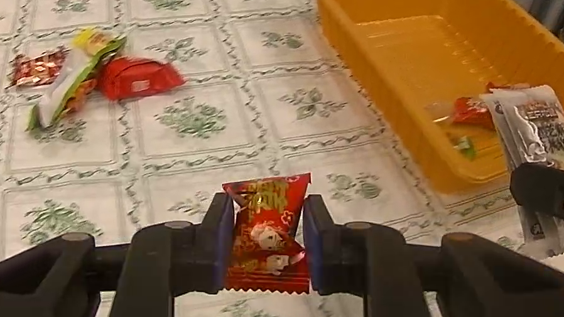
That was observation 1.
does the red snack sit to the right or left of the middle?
Left
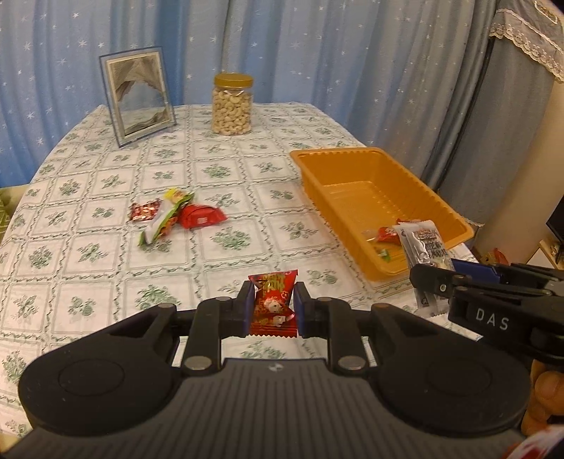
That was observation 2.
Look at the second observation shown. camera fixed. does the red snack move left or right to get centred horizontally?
Right
